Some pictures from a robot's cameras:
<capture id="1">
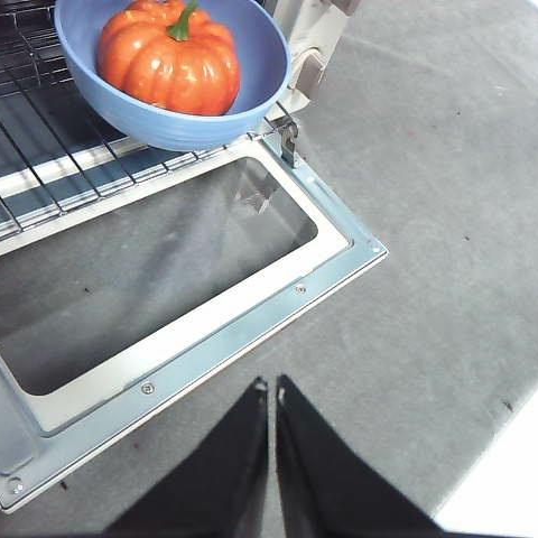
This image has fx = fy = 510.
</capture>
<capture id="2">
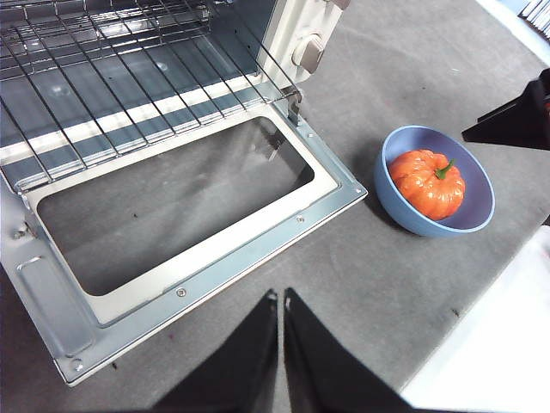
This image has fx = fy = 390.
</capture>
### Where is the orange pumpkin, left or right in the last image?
Right

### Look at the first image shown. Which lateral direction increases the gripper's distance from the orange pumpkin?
Right

